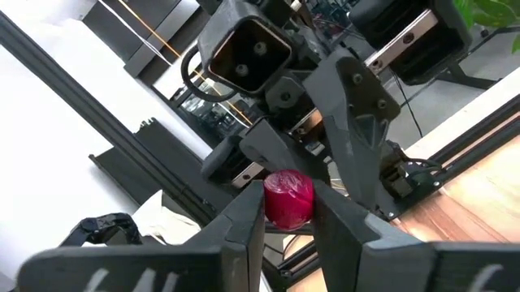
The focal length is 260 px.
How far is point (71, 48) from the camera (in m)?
3.166
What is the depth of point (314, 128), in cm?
18.3
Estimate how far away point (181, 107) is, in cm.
370.4
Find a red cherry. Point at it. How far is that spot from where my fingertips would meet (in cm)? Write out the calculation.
Where the fingertips would meet: pixel (290, 190), depth ≈ 10.9 cm
Red cherry: pixel (288, 185), depth ≈ 9.8 cm
Ahead = object depth - fingertip depth = 9.8 - 10.9 = -1.1 cm
Right of the fingertips ≈ -0.2 cm
Down from the fingertips ≈ -0.4 cm
Straight-line distance = √(ahead² + right² + down²) = √((-1.1)² + (-0.2)² + (-0.4)²) = 1.2 cm
